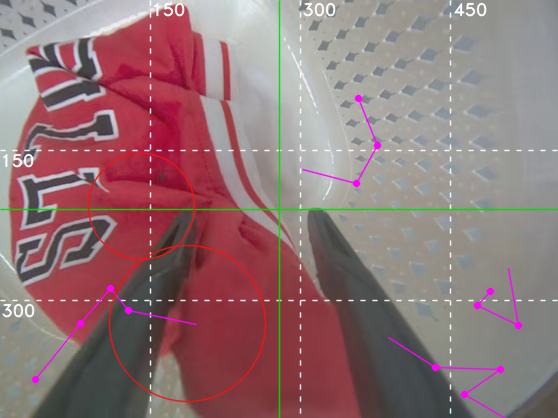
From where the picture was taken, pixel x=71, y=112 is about fourteen centimetres away.
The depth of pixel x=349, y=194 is twenty-one centimetres.
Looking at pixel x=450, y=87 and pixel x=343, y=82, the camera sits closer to pixel x=450, y=87.
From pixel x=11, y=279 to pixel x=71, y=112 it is twelve centimetres.
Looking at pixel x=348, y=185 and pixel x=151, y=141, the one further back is pixel x=348, y=185.
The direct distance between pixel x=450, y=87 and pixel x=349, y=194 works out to ten centimetres.
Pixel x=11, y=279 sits seventeen centimetres from the camera.
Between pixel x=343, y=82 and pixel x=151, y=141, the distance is twelve centimetres.
